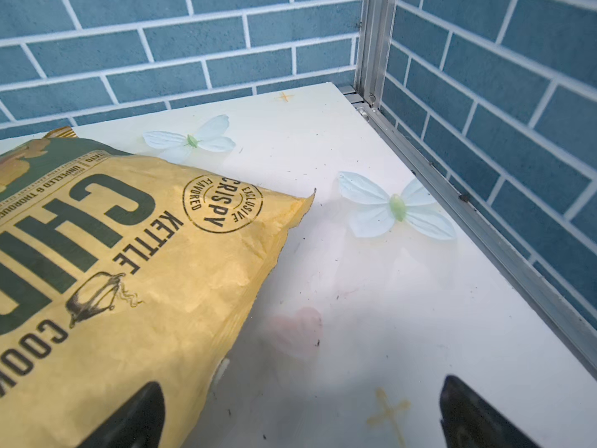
> Find the left/right offset of the bag @ x=82, y=264 relative to the tips of the gripper.
For the bag @ x=82, y=264: 9.8 cm to the left.
> Based on the hand-eye camera, up or down to aim at the bag @ x=82, y=264?
The answer is up.
> Give the along-axis distance from the fingertip plane to the bag @ x=82, y=264.
The bag @ x=82, y=264: 5.0 cm.
